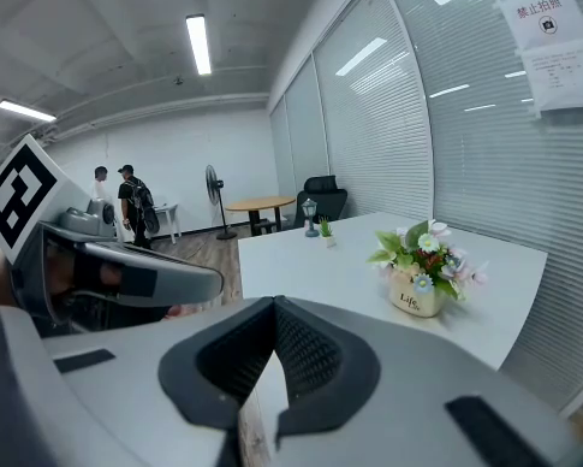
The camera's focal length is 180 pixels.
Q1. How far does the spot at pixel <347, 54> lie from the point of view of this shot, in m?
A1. 1.025m.

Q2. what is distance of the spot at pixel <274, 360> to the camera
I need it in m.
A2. 0.311m.

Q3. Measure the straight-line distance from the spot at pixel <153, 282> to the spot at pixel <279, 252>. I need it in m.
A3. 0.695m.

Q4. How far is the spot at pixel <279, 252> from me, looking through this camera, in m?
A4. 0.790m.

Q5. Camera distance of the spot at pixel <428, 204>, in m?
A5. 0.884m.

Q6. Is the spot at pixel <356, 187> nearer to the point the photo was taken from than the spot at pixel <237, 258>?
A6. Yep.

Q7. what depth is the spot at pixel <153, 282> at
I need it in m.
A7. 0.097m.

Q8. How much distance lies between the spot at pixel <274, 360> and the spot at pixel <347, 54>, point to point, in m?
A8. 1.859m.

